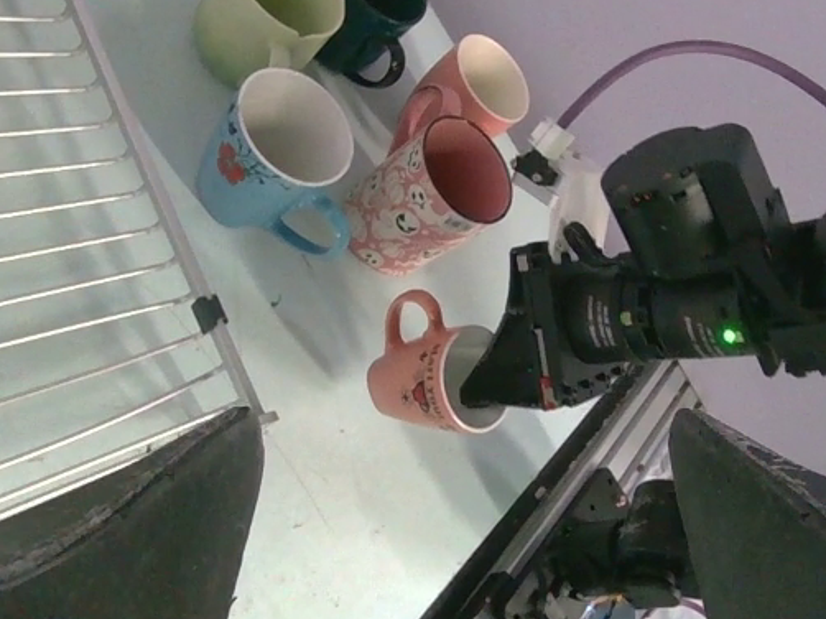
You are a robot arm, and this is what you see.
> A card covers exactly one half of the image, right or left. Which half must it be if the part of the dish rack near 4,346 is hidden?
left
> Does the part of the dish rack near 4,346 lie within pixel columns 0 to width / 2?
yes
